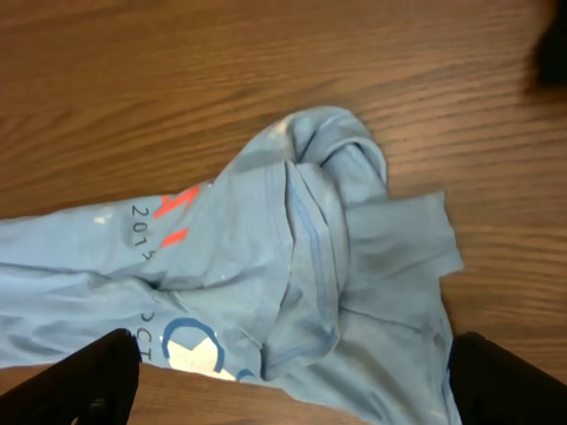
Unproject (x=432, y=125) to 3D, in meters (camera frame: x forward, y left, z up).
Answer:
(0.283, -0.112, 0.065)

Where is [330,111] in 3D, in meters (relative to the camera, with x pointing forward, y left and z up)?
(0.291, -0.036, 0.077)

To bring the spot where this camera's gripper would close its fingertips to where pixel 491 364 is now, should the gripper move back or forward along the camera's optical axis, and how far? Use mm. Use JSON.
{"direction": "back", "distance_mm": 20}

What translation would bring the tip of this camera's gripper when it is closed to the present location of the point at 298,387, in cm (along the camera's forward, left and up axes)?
(20.4, -0.9, -10.3)

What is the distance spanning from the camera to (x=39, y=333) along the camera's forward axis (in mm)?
371

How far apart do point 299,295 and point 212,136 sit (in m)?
0.153

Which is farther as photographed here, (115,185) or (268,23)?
(115,185)

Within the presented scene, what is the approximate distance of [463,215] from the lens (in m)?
0.280

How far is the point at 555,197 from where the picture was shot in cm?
26.3

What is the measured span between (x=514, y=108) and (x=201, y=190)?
0.796 feet

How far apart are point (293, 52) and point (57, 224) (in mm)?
264

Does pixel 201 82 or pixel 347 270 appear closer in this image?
pixel 347 270

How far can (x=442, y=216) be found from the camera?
0.280 meters

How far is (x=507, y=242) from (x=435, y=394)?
123mm

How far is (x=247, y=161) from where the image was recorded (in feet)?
0.954

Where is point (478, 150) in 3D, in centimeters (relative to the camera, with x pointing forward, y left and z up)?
(27.5, -14.3, 4.5)

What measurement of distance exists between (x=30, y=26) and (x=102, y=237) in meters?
0.225

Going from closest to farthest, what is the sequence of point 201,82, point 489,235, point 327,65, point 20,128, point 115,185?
point 489,235, point 327,65, point 201,82, point 115,185, point 20,128

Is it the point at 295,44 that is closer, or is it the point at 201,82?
the point at 295,44

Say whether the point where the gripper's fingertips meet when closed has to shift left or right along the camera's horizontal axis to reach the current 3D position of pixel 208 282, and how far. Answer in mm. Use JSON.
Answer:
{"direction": "left", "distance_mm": 62}

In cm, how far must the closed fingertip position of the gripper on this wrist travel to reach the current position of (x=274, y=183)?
18.8

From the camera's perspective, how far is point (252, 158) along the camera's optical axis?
29.1 centimetres

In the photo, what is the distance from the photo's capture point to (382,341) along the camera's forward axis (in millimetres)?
286

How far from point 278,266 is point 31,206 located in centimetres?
27.1

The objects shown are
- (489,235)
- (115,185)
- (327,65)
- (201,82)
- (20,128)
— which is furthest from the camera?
(20,128)

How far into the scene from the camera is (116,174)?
1.172ft

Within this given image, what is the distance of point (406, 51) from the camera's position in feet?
0.940
